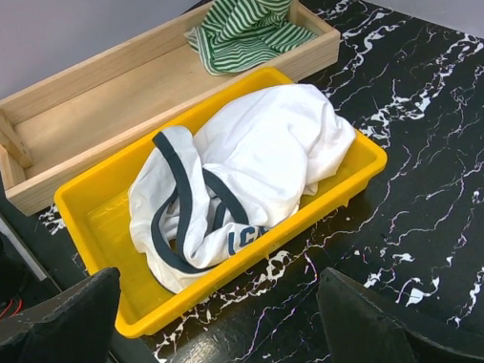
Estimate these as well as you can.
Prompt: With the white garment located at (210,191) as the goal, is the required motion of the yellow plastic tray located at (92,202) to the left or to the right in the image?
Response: right

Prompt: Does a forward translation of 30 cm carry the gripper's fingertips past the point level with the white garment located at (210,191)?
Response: yes

